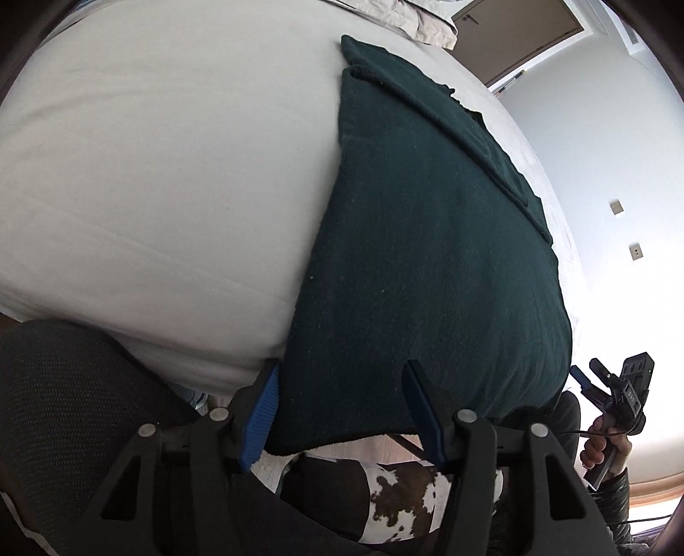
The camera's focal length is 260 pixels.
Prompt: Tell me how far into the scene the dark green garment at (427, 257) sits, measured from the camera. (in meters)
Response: 0.149 meters

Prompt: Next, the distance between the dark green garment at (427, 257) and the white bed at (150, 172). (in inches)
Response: 6.1 inches

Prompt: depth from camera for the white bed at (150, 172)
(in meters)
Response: 0.083 meters

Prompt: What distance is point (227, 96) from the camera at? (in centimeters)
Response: 11.4 centimeters

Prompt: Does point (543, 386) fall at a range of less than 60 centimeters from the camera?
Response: yep

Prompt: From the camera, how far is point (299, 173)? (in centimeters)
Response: 12.5 centimeters

